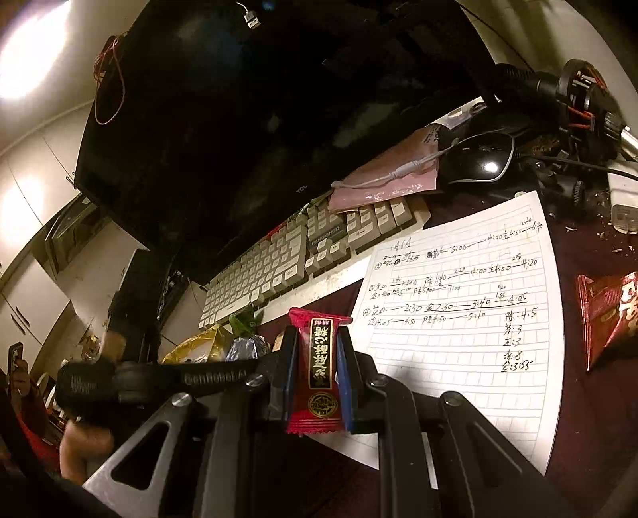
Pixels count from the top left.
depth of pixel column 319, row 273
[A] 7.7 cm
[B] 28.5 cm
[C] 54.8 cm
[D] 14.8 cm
B

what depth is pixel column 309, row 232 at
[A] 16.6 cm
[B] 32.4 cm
B

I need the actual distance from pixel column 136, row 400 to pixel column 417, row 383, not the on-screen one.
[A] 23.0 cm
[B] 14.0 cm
B

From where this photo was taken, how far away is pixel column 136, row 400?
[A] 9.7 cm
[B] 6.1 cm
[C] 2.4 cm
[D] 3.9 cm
B

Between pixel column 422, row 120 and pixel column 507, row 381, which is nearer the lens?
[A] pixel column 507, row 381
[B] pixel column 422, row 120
A

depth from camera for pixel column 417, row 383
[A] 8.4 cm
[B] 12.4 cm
B

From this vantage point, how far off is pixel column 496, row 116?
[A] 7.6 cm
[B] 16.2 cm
B

